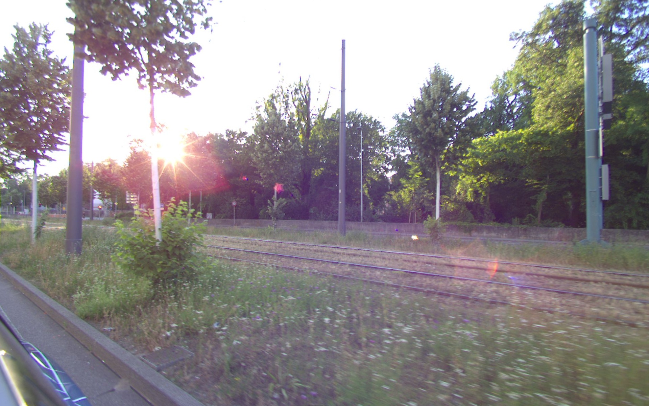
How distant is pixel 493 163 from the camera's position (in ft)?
76.4

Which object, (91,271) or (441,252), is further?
(441,252)

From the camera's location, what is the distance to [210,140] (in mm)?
45209

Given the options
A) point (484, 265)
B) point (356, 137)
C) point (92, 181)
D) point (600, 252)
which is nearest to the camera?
point (484, 265)

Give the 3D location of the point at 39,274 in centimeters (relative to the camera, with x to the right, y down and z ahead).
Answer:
(-583, 147, 701)

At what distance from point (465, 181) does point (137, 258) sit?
2232 cm

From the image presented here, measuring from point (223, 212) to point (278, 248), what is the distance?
33.3 meters

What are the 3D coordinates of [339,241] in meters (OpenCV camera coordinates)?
(0.85, 1.59, 13.97)

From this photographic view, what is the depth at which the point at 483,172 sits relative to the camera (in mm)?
24252

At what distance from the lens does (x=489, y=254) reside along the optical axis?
10171 mm

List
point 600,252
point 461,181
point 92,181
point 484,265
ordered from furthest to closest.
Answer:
1. point 92,181
2. point 461,181
3. point 600,252
4. point 484,265

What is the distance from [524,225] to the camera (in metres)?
22.9

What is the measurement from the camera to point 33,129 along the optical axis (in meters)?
11.1

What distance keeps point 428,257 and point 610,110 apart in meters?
10.3

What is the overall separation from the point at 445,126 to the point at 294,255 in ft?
24.2

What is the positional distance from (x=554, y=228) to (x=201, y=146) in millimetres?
24581

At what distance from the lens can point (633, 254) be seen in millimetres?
8281

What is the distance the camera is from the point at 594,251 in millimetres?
8592

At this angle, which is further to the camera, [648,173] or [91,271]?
[648,173]

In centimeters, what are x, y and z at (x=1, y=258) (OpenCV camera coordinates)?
(-936, 163, 992)

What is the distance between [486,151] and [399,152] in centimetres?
3272

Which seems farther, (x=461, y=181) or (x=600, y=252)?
(x=461, y=181)

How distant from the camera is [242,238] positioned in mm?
16874
